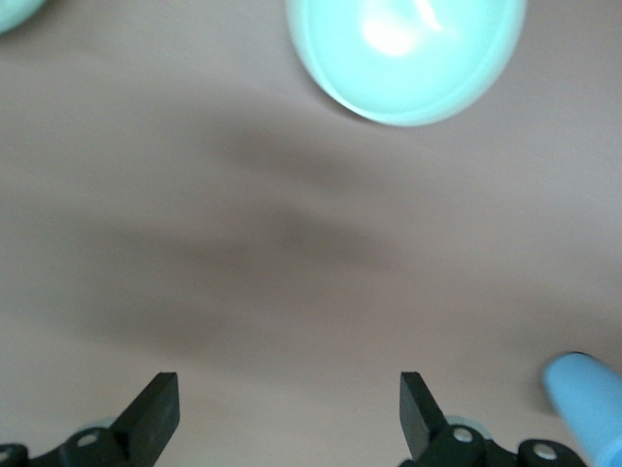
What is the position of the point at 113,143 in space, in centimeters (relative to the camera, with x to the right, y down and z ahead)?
(-16.4, -7.7, 30.6)

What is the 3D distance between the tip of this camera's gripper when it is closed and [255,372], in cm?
25.8

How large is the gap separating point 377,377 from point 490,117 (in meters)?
0.283

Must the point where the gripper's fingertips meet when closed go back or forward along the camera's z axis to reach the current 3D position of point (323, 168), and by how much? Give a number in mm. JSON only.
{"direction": "forward", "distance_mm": 155}

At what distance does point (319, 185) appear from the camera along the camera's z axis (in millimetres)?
325

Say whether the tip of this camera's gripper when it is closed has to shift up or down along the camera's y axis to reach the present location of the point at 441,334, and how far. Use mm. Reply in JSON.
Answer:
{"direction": "down", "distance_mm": 38}

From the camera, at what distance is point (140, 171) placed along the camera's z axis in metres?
0.316

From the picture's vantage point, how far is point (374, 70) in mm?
276

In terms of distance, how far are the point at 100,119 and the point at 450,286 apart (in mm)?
343

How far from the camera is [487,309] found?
1.246 ft

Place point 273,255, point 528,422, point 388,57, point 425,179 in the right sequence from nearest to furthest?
point 388,57 → point 425,179 → point 273,255 → point 528,422

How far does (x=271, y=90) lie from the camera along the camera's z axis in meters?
0.294

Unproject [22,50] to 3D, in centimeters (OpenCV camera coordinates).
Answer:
(-21.6, -13.9, 27.8)

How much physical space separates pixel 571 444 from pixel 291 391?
357mm

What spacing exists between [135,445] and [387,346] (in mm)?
313

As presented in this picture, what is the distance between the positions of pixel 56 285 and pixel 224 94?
0.243 meters

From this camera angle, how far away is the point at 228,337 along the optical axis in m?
0.384

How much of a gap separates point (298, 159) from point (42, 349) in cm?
33.0

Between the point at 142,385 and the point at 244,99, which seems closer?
the point at 244,99

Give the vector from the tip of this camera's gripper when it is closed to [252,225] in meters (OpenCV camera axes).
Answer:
(-0.045, -0.073, 0.173)

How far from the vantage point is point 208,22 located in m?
0.274

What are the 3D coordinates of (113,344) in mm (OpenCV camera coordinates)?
(-206, 110, 384)

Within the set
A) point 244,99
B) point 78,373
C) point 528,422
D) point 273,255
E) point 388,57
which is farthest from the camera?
point 528,422

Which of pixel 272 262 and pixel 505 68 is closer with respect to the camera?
pixel 505 68

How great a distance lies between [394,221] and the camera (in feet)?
1.114

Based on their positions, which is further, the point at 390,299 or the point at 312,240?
the point at 390,299

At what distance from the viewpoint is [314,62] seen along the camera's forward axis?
0.797 feet
